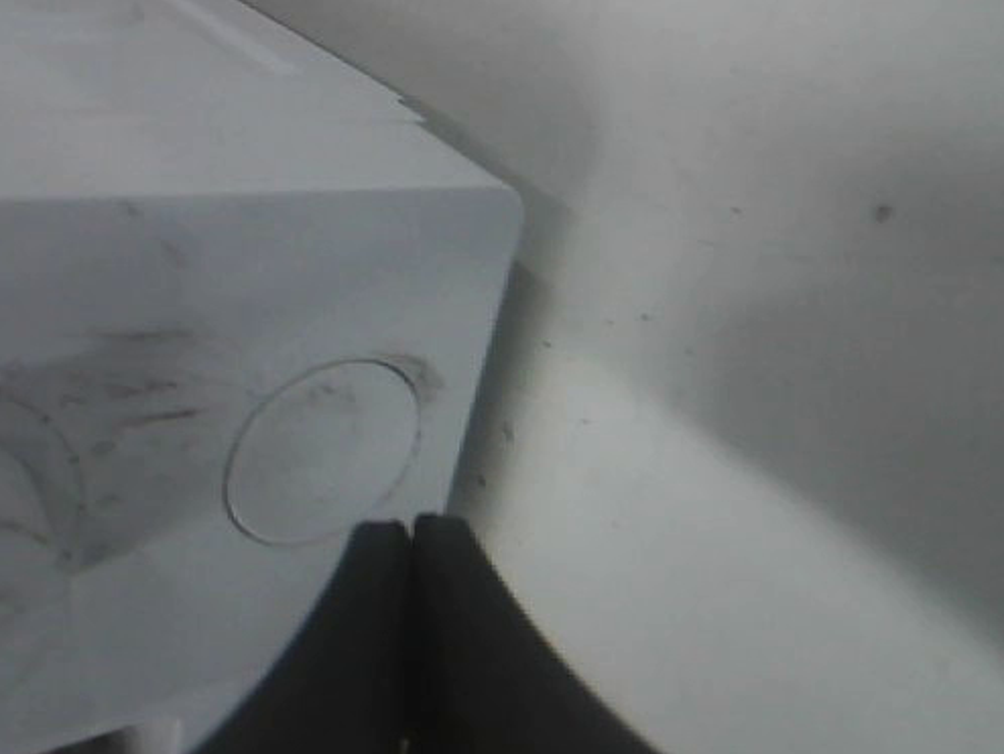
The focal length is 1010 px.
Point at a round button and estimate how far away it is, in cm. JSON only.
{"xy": [326, 450], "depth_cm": 16.0}
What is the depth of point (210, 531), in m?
0.155
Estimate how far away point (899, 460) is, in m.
0.132
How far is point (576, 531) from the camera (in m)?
0.184
